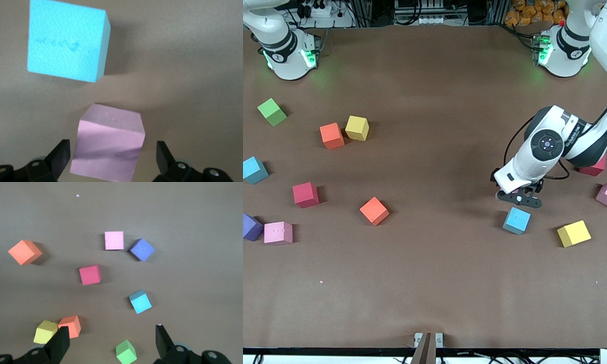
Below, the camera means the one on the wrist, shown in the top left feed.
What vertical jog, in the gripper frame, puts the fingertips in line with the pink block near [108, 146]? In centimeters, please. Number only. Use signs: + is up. 1.3
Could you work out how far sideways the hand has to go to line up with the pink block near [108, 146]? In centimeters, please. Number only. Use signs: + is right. -0.4
